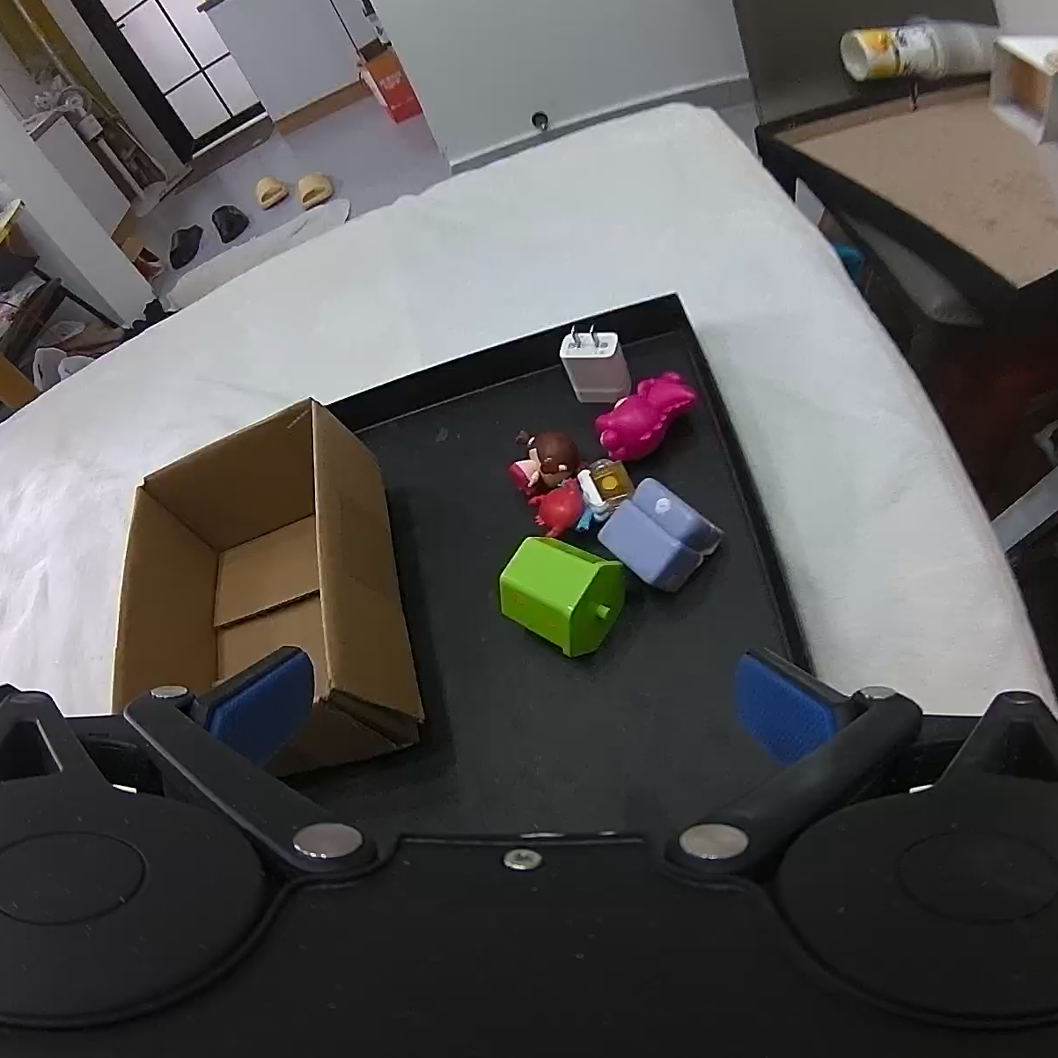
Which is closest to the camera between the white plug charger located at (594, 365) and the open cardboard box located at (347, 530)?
the open cardboard box

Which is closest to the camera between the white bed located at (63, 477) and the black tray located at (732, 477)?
the black tray

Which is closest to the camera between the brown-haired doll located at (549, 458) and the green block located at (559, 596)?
the green block

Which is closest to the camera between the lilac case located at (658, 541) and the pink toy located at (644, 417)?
the lilac case

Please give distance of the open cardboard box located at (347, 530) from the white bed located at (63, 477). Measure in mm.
approx. 562 mm

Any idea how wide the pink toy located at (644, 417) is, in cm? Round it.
approx. 3 cm

